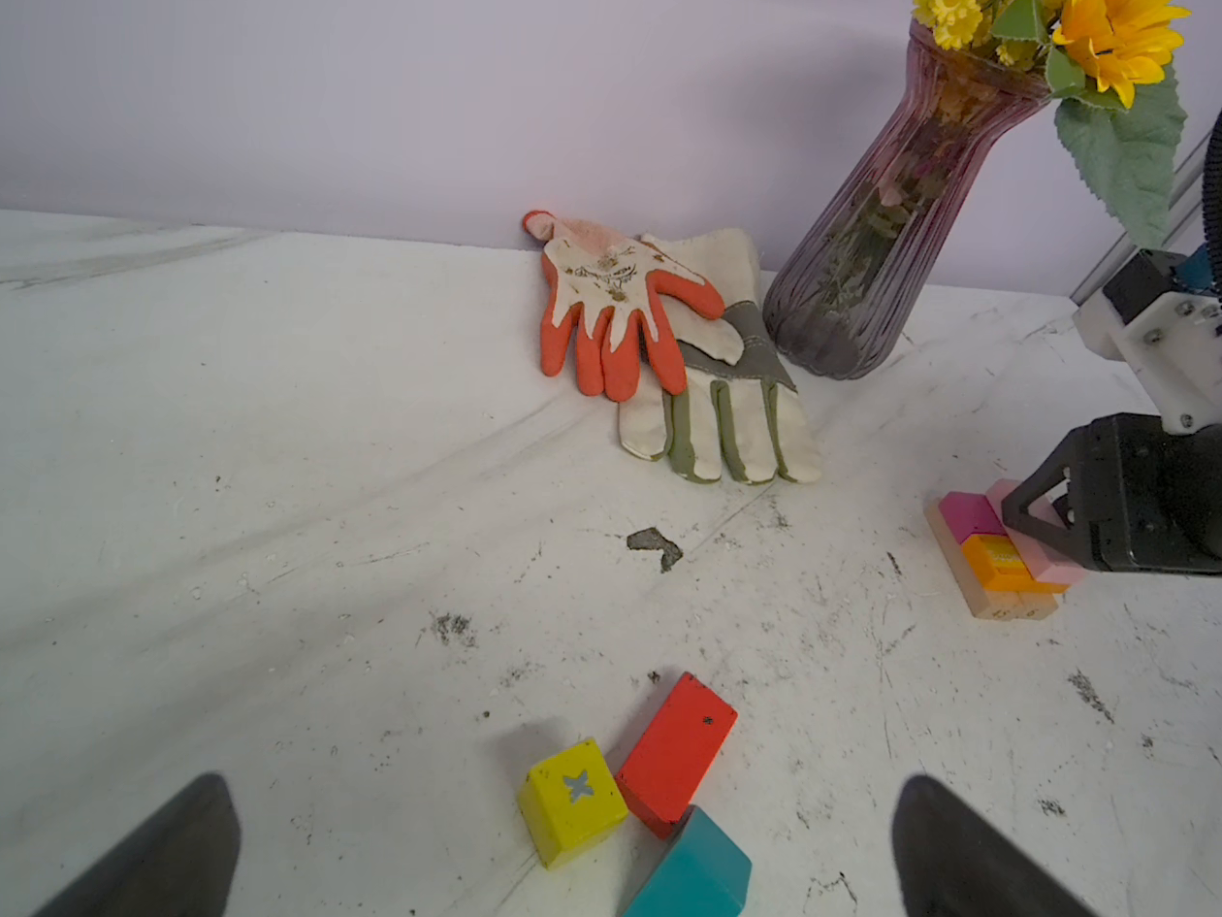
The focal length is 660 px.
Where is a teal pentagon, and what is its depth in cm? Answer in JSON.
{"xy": [682, 899], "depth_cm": 23.9}
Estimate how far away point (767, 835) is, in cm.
28.0
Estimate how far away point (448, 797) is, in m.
0.263
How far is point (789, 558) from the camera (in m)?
0.385
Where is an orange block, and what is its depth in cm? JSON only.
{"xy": [997, 564], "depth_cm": 38.0}
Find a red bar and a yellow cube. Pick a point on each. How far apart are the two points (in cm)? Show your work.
Red bar: pixel (674, 750), depth ≈ 27.9 cm
Yellow cube: pixel (570, 802), depth ≈ 24.3 cm
Gap in the image plane ≈ 4.4 cm
Depth gap = 27.9 - 24.3 = 3.6 cm
Straight-line distance = √(gap in the image plane² + depth gap²) = √(4.4² + 3.6²) = 5.7 cm
